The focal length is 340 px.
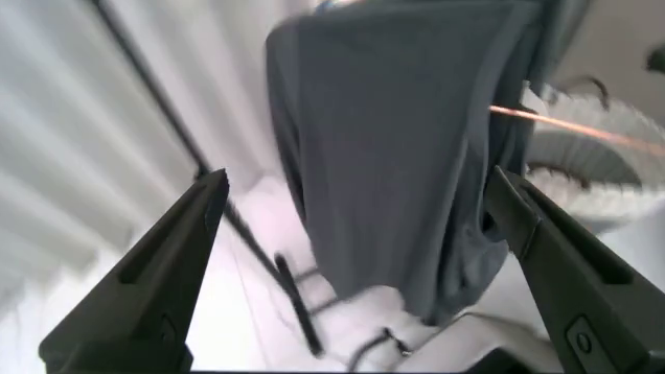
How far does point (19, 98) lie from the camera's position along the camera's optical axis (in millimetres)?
946

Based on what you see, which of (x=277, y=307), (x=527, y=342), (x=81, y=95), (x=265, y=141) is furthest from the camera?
(x=265, y=141)

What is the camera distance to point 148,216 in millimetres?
1443

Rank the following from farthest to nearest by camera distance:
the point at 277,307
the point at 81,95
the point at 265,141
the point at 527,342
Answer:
the point at 265,141 > the point at 277,307 > the point at 81,95 > the point at 527,342

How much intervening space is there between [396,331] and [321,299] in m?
0.283

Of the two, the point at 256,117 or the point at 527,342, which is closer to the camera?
the point at 527,342

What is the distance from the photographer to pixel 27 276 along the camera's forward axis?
1332mm

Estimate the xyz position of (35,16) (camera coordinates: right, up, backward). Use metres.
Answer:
(-0.764, 0.440, -0.858)

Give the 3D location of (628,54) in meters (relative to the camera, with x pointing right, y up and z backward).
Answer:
(1.214, 0.543, -1.389)

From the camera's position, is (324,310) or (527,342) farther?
(324,310)

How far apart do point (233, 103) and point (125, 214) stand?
2.146ft

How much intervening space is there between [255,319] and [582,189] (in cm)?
107.1

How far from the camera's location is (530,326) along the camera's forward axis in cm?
91.6

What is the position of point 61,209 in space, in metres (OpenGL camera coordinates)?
(-0.981, -0.081, -1.203)

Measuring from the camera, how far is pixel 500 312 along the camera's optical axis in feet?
3.129

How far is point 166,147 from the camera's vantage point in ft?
4.246

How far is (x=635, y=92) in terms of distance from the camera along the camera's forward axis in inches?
55.81

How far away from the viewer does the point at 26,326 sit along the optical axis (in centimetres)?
131.7

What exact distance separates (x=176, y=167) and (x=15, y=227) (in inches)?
22.23

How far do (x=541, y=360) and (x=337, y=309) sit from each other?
616mm

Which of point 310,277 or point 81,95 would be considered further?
point 310,277

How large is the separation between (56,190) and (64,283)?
19.49 inches

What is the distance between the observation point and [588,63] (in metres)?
1.548
